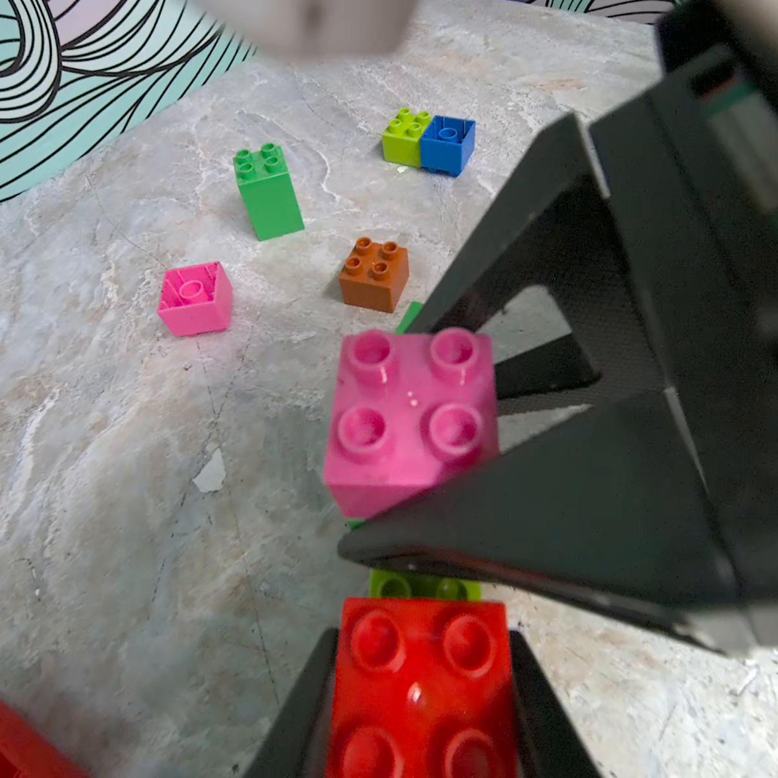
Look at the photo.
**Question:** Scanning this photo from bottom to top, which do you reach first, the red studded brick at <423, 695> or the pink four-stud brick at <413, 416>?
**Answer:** the red studded brick

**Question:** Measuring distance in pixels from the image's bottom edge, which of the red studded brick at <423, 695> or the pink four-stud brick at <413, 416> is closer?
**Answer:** the red studded brick

